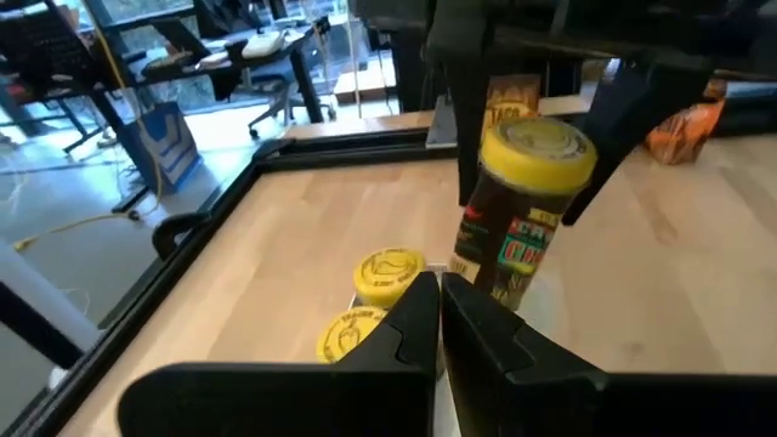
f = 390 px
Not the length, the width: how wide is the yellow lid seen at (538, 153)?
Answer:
about 46mm
